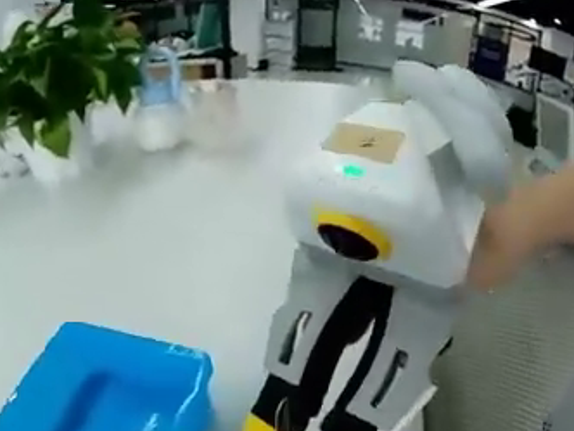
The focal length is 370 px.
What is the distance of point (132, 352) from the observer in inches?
8.66

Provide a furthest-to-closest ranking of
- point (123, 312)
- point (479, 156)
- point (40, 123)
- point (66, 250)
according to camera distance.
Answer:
point (40, 123) > point (66, 250) > point (123, 312) > point (479, 156)

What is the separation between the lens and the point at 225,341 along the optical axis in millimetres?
287

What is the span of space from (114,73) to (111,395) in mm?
505

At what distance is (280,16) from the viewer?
525.3 cm

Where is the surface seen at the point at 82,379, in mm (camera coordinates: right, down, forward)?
(-161, 121, 229)

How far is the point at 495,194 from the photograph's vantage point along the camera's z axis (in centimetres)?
10.6

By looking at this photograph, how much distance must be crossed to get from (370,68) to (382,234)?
6.008 m

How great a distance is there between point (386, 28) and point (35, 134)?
5.728 meters

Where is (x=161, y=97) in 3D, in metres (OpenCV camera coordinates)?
(-0.235, -0.231, 0.643)

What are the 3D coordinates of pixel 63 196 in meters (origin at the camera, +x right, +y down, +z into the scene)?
(-0.372, -0.045, 0.529)

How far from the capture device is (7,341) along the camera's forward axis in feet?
0.857

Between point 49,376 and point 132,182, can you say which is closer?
point 49,376

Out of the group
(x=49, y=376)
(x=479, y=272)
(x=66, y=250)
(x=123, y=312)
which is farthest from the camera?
(x=66, y=250)

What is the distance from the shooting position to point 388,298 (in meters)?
0.155

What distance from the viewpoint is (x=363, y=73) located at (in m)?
5.512

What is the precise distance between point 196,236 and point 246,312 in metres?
0.143

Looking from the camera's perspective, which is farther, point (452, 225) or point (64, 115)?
point (64, 115)

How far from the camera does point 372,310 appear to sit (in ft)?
0.542

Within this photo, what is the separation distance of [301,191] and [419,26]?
5971 mm

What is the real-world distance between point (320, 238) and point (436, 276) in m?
0.043

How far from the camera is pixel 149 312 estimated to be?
1.021ft

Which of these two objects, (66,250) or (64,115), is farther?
(64,115)
